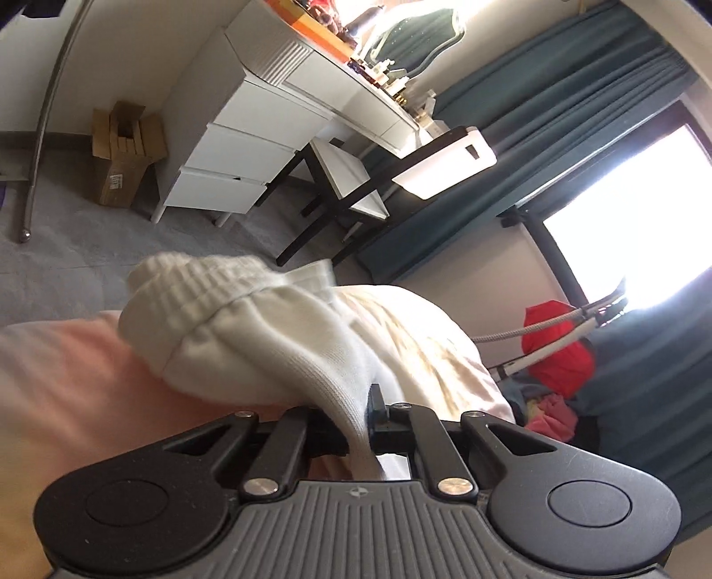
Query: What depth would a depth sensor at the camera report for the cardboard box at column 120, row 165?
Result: 0.77 m
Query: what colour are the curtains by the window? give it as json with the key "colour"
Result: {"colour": "dark blue-grey"}
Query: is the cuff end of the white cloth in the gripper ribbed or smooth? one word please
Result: ribbed
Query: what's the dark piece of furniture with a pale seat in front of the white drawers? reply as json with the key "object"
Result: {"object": "chair"}
